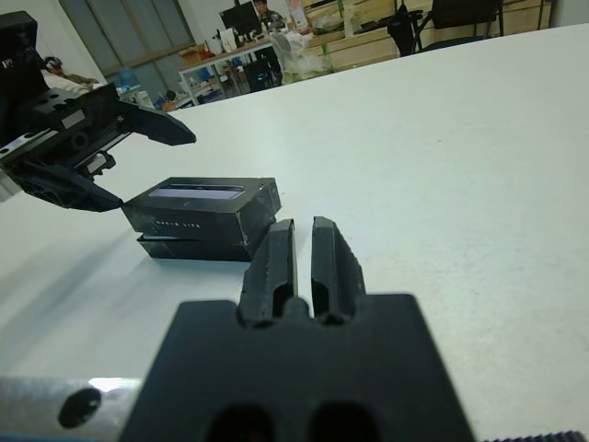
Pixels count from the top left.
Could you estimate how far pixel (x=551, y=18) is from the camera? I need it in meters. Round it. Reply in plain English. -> From the lens, pixel (x=551, y=18) is about 1.74 meters away.
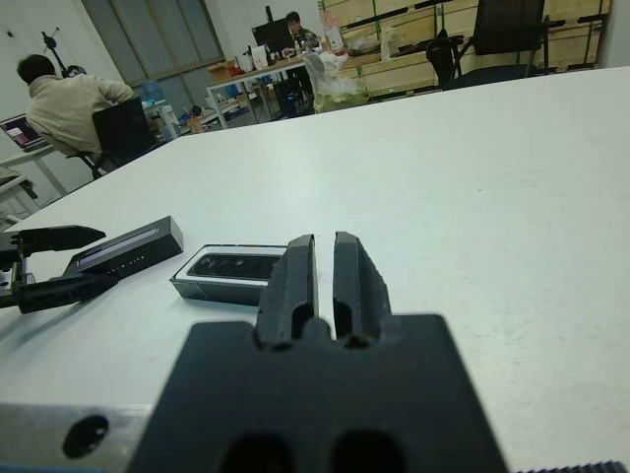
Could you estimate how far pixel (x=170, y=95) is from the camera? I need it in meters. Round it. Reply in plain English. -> From the lens, pixel (x=170, y=95) is about 3.92 meters away.
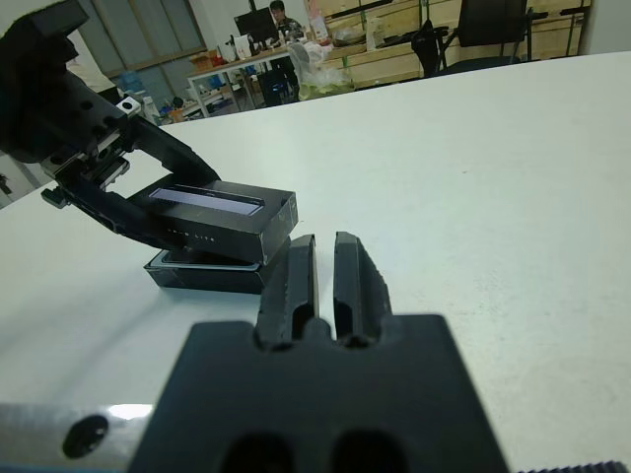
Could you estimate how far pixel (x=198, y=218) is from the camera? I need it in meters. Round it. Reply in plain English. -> From the lens, pixel (x=198, y=218) is about 0.19 meters away.
